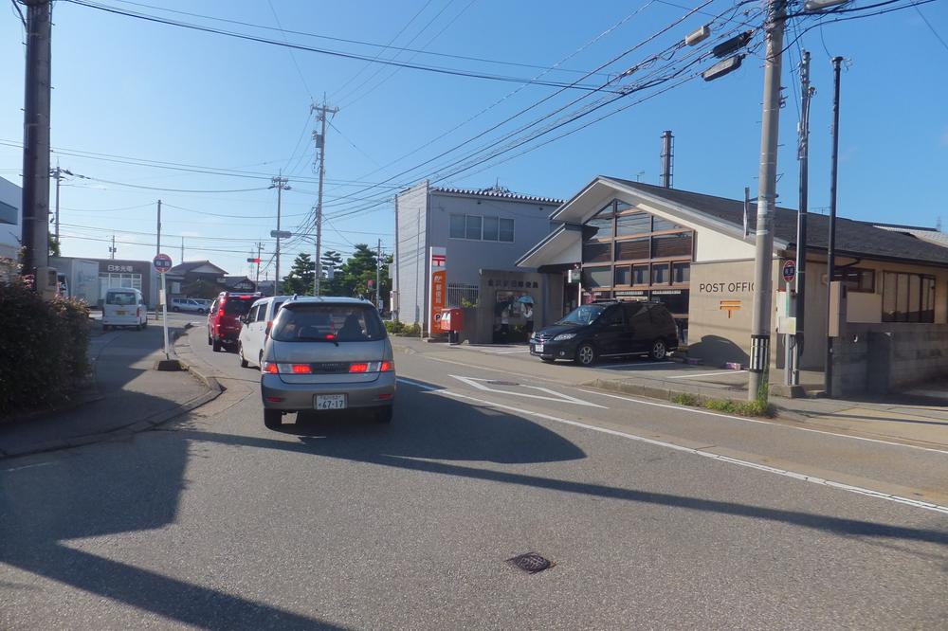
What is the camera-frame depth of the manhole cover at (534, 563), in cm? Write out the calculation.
Edge pixels: (508, 563), (555, 563)
Real size parallel to the image plane ≈ 31.5 cm
Size in pixels = 555 - 508 = 47 px
Focal length ≈ 650 px
Distance = focal length · real size / size in pixels = 650 · 31.5 / 47 = 435.6 cm
